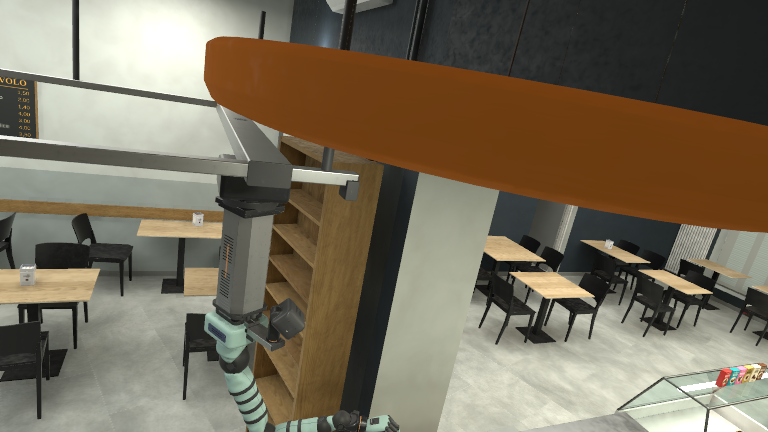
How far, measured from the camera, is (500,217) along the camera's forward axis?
288.53 inches

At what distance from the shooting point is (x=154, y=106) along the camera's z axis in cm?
493.5

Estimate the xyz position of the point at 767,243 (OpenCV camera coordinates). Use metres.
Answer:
(6.934, 0.497, 7.991)

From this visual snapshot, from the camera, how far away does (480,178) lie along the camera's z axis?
1.137ft

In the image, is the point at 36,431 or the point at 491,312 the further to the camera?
the point at 491,312

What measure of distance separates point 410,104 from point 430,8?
79.57 inches

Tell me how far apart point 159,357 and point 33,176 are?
2.484 meters

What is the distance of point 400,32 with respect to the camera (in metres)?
2.425

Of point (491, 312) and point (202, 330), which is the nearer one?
point (202, 330)

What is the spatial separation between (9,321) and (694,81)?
18.053 ft

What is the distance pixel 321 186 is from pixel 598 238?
7365 mm

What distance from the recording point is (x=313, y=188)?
2641 mm

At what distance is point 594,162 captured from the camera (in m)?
0.318

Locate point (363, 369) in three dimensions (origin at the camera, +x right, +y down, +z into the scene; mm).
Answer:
(-122, 917, 2640)

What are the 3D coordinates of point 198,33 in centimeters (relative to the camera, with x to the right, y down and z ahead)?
(-204.4, -201.1, 487.0)

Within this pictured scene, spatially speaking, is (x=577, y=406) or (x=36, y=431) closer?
(x=36, y=431)

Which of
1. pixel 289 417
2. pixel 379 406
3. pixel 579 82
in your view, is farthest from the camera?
pixel 289 417

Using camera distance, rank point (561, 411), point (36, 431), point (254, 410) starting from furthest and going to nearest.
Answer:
point (561, 411) > point (36, 431) > point (254, 410)

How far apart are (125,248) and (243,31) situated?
111.52 inches

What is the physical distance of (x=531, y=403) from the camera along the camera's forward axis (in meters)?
4.441

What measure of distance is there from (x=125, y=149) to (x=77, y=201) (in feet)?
15.610

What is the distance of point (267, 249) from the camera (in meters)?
1.582

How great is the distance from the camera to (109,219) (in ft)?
16.830
